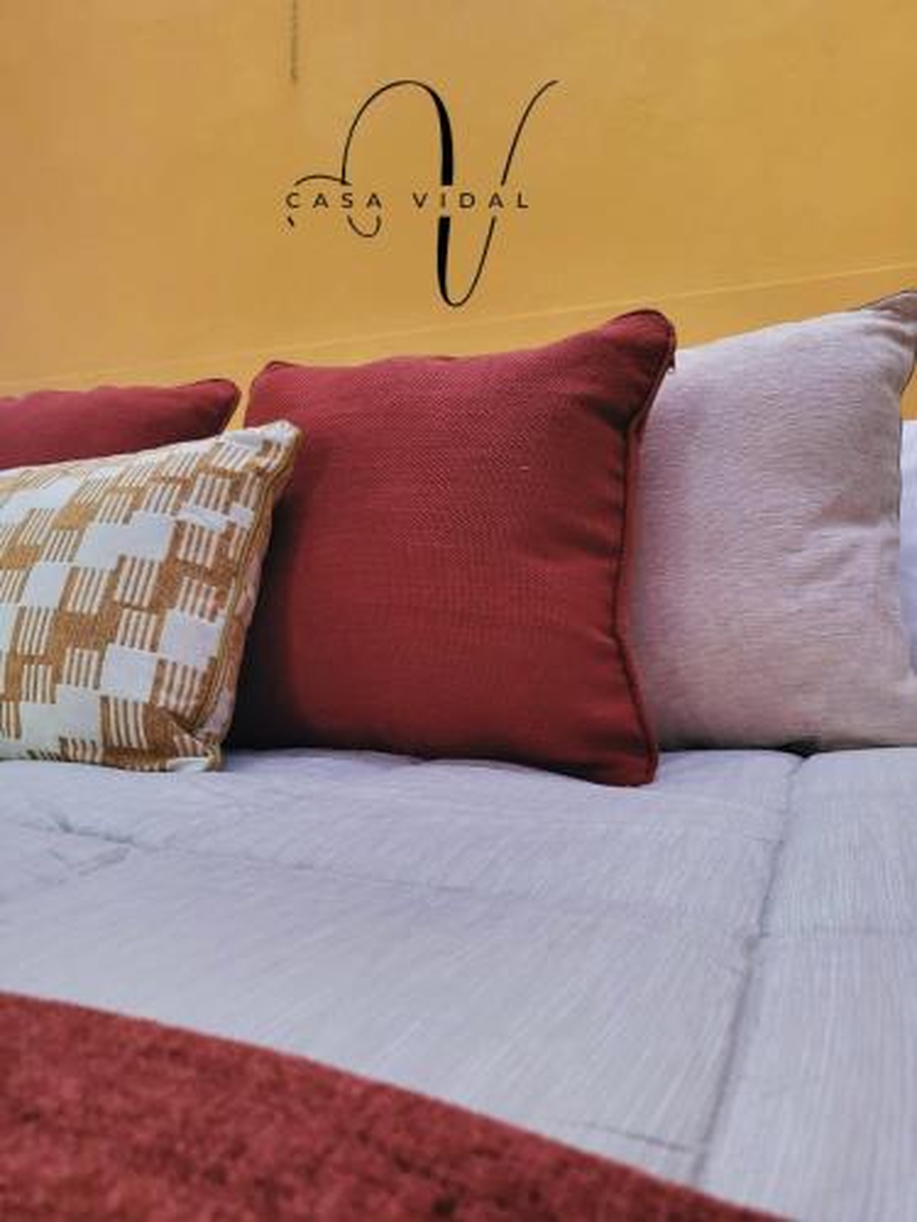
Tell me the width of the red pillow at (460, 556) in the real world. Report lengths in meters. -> Approximately 0.48 m.
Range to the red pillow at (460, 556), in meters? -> Approximately 1.68 m.
